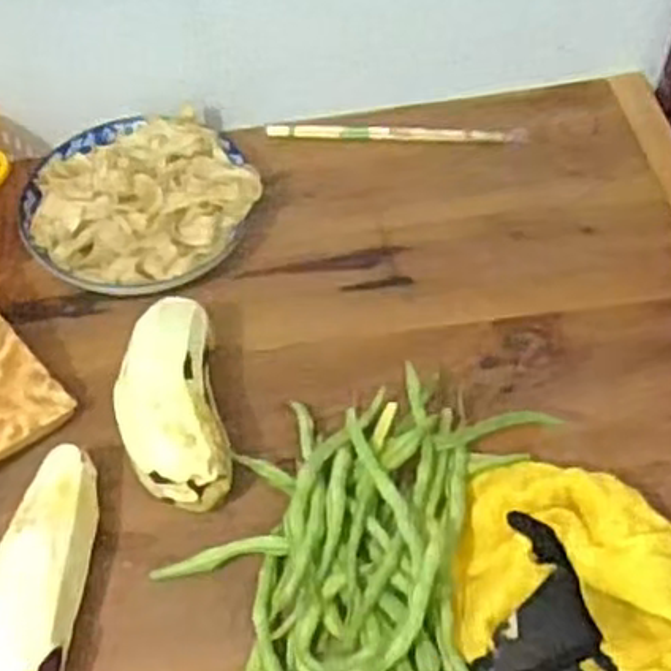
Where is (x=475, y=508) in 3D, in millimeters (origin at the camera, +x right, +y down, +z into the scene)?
(85, 106, 640)

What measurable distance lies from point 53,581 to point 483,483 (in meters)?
0.268

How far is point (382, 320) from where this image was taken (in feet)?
2.466

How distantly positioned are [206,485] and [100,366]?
0.529ft

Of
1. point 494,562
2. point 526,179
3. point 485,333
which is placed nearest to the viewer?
point 494,562

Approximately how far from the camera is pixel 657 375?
28.23 inches

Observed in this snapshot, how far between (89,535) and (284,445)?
0.145 metres

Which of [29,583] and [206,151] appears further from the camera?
[206,151]

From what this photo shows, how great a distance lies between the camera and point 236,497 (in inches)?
25.49

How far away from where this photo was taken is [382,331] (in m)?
0.747

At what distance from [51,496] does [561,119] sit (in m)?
0.517

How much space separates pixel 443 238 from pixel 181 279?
0.653 feet

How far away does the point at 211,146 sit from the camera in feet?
2.631

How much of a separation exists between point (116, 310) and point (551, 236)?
328mm

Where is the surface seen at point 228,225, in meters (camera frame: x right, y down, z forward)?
(-0.079, -0.081, 0.765)

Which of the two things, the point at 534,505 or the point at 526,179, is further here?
the point at 526,179

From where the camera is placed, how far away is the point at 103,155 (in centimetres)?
75.8

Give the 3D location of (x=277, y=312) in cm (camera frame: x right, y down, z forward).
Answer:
(-4.2, -1.6, 74.4)

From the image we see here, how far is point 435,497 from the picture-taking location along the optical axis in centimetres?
63.2

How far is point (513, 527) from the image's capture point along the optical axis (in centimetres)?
61.8

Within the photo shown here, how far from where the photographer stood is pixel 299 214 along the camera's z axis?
0.791 metres

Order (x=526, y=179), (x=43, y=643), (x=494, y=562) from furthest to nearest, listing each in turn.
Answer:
(x=526, y=179) > (x=494, y=562) > (x=43, y=643)
